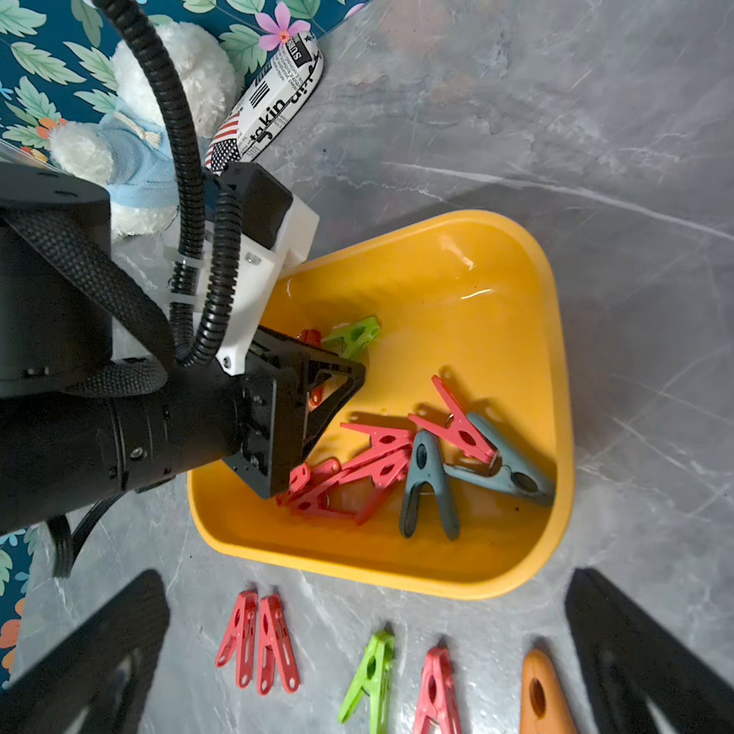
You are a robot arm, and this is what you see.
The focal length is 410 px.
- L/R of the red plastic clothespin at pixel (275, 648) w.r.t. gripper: Left.
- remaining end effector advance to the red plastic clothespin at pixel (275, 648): 10.3 centimeters.
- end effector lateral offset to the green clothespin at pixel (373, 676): 1.0 centimeters right.
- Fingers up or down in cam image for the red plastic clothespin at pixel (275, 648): Down.
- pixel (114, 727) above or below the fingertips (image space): Below.
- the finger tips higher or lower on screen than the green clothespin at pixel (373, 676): Higher.
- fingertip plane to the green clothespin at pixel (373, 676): 7.2 centimeters.
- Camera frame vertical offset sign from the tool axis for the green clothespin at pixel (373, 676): Down.
